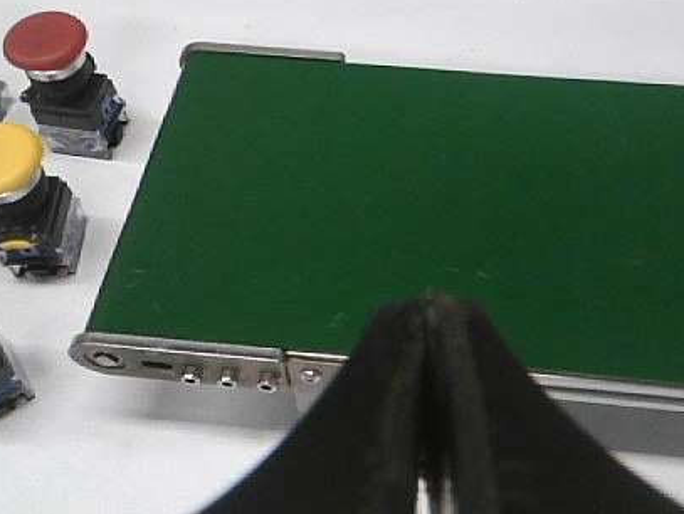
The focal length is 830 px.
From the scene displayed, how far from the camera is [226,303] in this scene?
0.326 m

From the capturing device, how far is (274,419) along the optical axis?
375 millimetres

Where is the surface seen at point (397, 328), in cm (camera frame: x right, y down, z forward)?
(0.7, 0.9, 10.2)

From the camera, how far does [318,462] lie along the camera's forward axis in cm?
7.4

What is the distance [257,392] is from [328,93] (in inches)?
5.45

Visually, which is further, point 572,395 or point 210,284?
point 210,284

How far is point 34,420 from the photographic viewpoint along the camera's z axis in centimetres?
38.1

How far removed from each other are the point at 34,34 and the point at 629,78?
319mm

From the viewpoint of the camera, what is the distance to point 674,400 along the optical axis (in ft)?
0.984

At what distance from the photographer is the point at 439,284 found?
32.5 centimetres

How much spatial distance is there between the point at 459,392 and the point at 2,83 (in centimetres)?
44.2

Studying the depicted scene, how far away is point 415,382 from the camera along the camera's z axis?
0.295 ft

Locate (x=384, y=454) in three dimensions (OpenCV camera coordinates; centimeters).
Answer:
(0.4, 1.7, 7.5)

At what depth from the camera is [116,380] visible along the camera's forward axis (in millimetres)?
389

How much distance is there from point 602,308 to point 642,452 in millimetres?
81

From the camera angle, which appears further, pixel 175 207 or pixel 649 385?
pixel 175 207

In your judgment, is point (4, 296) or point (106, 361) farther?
point (4, 296)

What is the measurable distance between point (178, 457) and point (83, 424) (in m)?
0.045

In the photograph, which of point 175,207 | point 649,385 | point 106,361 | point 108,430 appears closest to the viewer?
point 649,385

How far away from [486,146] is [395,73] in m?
0.060

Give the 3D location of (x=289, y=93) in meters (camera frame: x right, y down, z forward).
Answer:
(-0.024, -0.076, 0.382)

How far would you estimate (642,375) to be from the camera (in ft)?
0.979

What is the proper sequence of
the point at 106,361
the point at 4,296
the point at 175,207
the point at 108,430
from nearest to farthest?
the point at 106,361, the point at 175,207, the point at 108,430, the point at 4,296
